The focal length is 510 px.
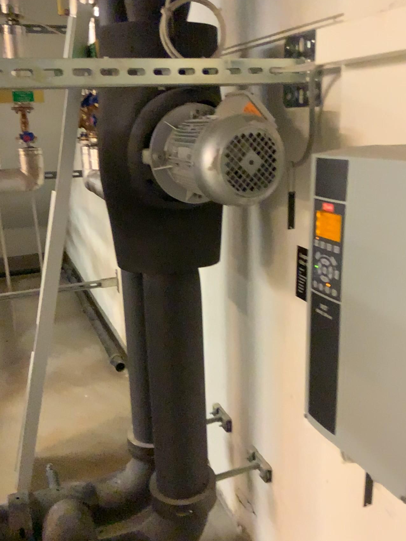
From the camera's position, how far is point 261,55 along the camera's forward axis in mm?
1195

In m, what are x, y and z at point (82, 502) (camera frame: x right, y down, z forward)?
(-0.38, 0.74, 1.63)

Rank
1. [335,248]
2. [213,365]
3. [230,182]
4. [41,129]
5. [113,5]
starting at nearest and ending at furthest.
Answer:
1. [335,248]
2. [230,182]
3. [113,5]
4. [213,365]
5. [41,129]

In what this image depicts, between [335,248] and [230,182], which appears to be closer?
[335,248]

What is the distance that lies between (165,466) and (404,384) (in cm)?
98

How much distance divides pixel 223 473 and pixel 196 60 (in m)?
1.20

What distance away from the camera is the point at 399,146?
0.64m

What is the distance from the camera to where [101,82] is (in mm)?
920

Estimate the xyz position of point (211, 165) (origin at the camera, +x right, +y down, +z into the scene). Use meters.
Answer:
(0.01, -0.17, 0.81)

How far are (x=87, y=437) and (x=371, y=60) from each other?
232cm

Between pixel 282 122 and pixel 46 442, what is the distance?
204 cm

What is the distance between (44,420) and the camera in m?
2.70

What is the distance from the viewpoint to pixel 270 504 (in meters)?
1.58

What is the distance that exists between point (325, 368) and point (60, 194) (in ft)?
5.17

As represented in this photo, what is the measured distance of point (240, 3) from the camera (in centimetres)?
130

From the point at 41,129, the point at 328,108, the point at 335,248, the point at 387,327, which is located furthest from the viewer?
the point at 41,129

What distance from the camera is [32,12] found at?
262 cm

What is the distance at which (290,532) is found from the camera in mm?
1453

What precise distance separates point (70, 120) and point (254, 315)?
96 centimetres

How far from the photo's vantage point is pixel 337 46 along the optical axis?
2.62ft

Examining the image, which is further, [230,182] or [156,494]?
[156,494]

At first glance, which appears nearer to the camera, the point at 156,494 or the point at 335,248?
the point at 335,248

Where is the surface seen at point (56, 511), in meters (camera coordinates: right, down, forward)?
(-0.45, 0.74, 1.57)
